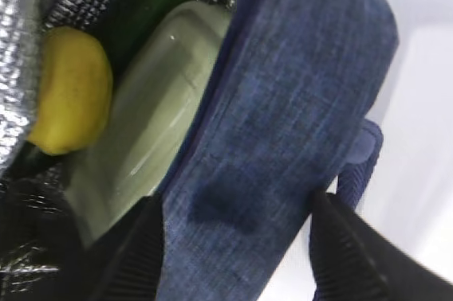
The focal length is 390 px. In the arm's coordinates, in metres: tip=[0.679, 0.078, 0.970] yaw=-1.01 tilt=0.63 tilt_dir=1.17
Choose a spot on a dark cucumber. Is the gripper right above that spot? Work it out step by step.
Dark cucumber: pixel (145, 5)
Where the gripper would land: (242, 218)
Gap right in the image ≈ -0.097 m
Gap up in the image ≈ 0.121 m
Image right, in the arm's axes = (cos(yaw), sin(yaw)) = (cos(-1.01), sin(-1.01)) = (0.532, -0.847)
Image up, in the arm's axes = (-sin(yaw), cos(yaw)) = (0.847, 0.532)
Move = gap right * image right + gap up * image up = -0.097 * (0.532, -0.847) + 0.121 * (0.847, 0.532) = (0.051, 0.147) m
Target = tip + move = (0.679, 0.078) + (0.051, 0.147) = (0.730, 0.225) m
Distance to move = sqrt(0.051^2 + 0.147^2) = 0.156 m
Lined up (within 0.02 m)? 0.156 >= 0.02, so no
